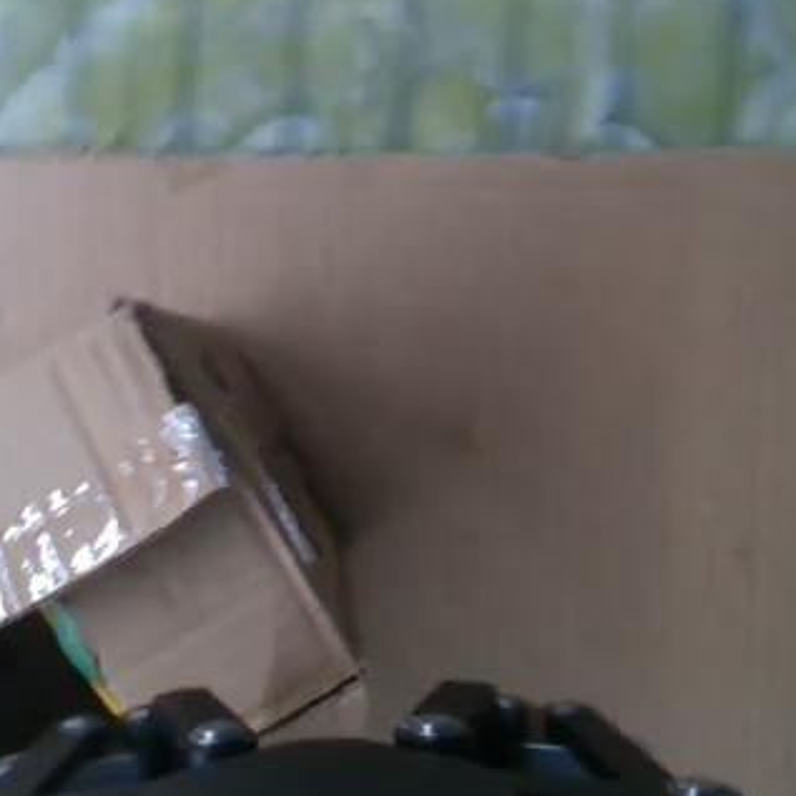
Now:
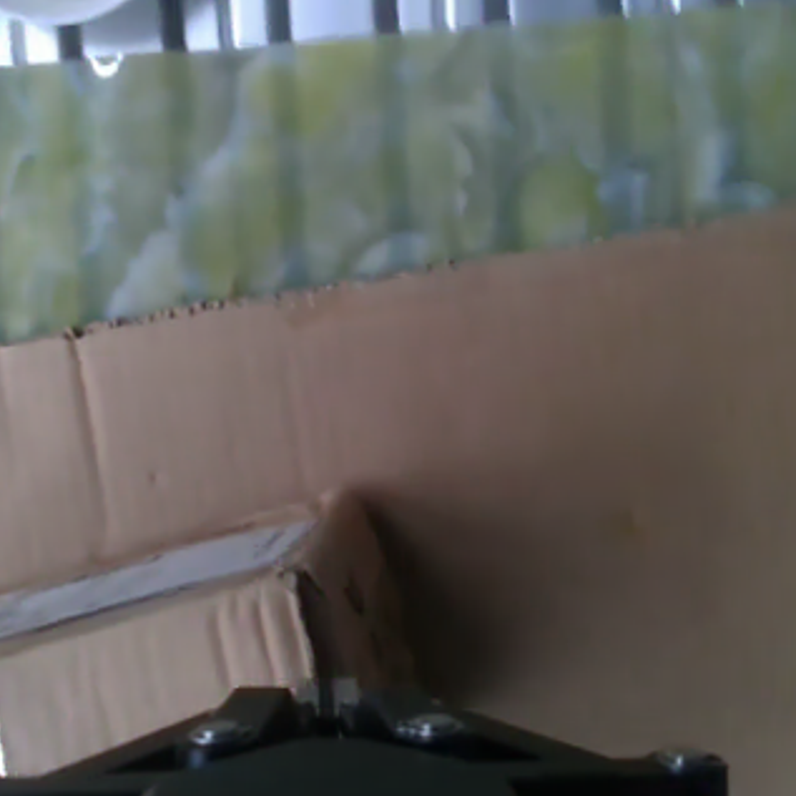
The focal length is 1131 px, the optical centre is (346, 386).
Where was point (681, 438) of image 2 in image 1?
[530, 356]
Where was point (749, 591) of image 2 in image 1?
[570, 513]
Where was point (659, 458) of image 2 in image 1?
[505, 372]
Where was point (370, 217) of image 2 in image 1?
[265, 94]
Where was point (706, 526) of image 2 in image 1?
[540, 444]
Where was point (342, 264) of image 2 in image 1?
[231, 136]
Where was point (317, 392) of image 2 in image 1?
[183, 257]
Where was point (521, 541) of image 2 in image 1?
[361, 434]
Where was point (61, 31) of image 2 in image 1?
out of view
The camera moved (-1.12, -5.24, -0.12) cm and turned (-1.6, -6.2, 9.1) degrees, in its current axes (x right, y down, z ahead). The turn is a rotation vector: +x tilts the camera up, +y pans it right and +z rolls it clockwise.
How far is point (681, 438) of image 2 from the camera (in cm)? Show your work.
In image 1: (530, 356)
Lens distortion: small
Corrected for the turn = (530, 356) rotated by (1.6, 6.2, -9.1) degrees = (648, 284)
Shift in y = 284 - 438 = -154 px
Pixels from centre = 284 - 386 = -102 px
Depth = (focal length * move down - pixels from centre * move ahead) / shift = (1131 * (-5.24) - (-102) * (-0.12)) / (-154) = (-5926.44 - 12.24) / (-154) = -5938.68 / (-154) = 38.6 cm
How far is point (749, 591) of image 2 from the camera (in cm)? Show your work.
In image 1: (570, 513)
Lens distortion: small
Corrected for the turn = (570, 513) rotated by (1.6, 6.2, -9.1) degrees = (715, 437)
Shift in y = 437 - 591 = -154 px
Pixels from centre = 437 - 386 = 51 px
Depth = (focal length * move down - pixels from centre * move ahead) / shift = (1131 * (-5.24) - 51 * (-0.12)) / (-154) = (-5926.44 - (-6.12)) / (-154) = -5920.32 / (-154) = 38.4 cm
